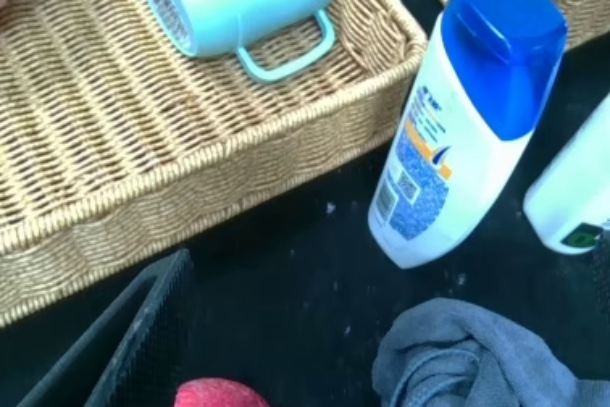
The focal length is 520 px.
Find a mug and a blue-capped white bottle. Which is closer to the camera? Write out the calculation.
Mug: at (217, 20), depth ≈ 29.7 cm
Blue-capped white bottle: at (484, 79), depth ≈ 18.5 cm
Depths: 18.5 < 29.7
Closer: blue-capped white bottle
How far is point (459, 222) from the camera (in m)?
0.25
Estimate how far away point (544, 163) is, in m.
0.36
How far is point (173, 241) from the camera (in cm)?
29.4
